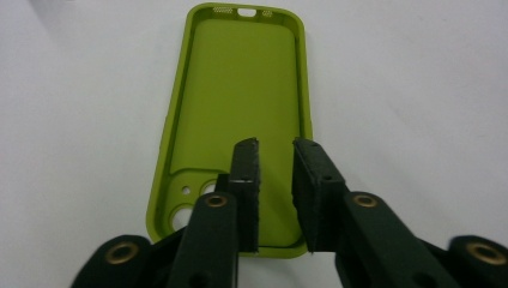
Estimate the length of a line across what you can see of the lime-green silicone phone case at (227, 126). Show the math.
True size ≈ 7.9 cm
Edge pixels: (167, 119), (311, 137)
Size in the image = sqrt((311 - 167)^2 + (137 - 119)^2) = 145 px
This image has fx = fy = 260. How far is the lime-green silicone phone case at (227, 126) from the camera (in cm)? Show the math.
Distance from the camera = focal length * true size / size in the image = 260 * 7.9 / 145 = 14.2 cm
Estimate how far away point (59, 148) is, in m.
0.13
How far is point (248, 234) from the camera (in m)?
0.08
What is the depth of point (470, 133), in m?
0.16
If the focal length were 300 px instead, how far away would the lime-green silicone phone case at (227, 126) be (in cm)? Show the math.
Distance from the camera = focal length * true size / size in the image = 300 * 7.9 / 145 = 16.3 cm
